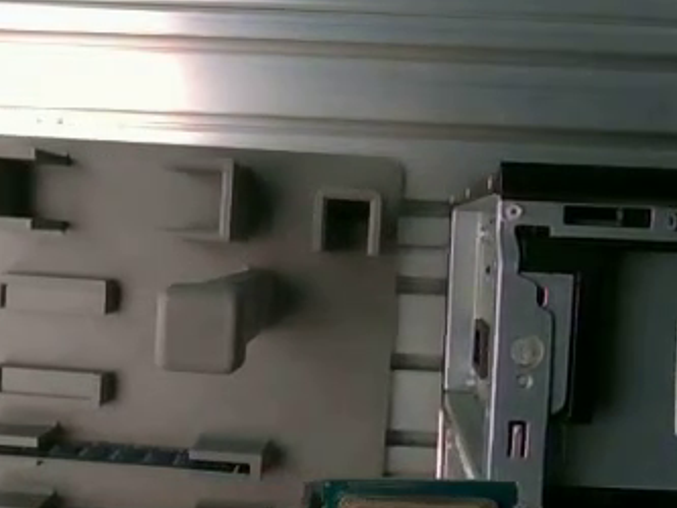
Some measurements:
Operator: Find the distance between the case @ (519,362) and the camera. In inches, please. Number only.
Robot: 9.5
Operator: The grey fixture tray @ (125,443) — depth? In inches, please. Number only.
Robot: 16.4
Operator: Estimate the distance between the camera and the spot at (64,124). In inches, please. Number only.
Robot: 16.7
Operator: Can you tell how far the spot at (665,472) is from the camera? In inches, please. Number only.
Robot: 10.0
